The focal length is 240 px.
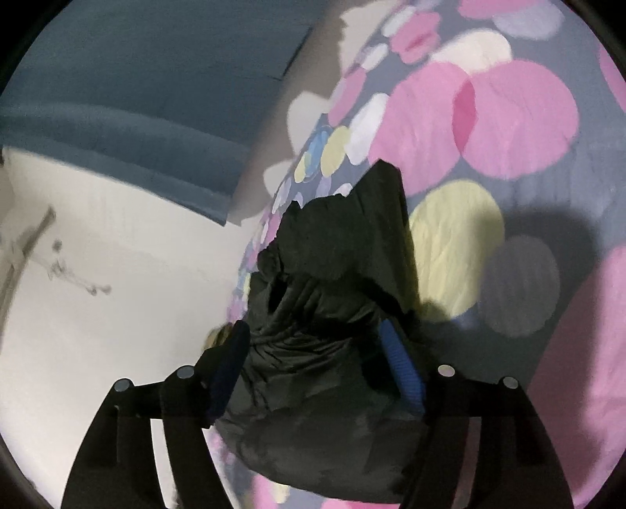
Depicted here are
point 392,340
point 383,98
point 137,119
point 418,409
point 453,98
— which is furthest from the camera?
point 137,119

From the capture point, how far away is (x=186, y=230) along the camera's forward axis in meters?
1.074

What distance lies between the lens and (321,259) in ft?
0.890

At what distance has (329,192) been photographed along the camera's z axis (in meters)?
0.375

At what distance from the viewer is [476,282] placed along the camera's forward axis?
11.7cm

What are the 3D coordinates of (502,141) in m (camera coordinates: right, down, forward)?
(0.124, -0.081, 0.109)

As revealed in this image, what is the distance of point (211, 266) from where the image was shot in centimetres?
132.6

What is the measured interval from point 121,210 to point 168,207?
0.339 meters

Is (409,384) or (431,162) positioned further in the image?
(431,162)

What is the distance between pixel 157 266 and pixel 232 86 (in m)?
1.149

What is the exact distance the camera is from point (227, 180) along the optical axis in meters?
0.731

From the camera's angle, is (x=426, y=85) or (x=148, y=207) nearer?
(x=426, y=85)

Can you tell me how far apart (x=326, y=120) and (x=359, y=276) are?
0.430 metres

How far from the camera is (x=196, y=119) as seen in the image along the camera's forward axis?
53.9 cm

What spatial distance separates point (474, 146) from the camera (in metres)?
0.133

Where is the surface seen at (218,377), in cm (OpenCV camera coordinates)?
(-3.7, 4.3, 7.7)

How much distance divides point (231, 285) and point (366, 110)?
4.458 ft

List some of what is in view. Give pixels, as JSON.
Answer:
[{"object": "white wall", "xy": [98, 293]}]
